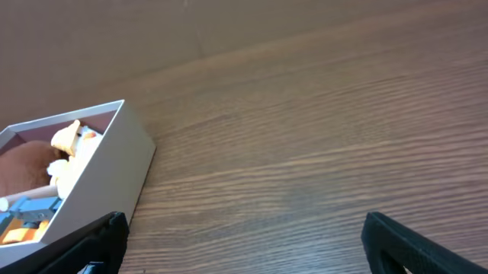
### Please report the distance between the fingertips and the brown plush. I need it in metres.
0.337 metres.

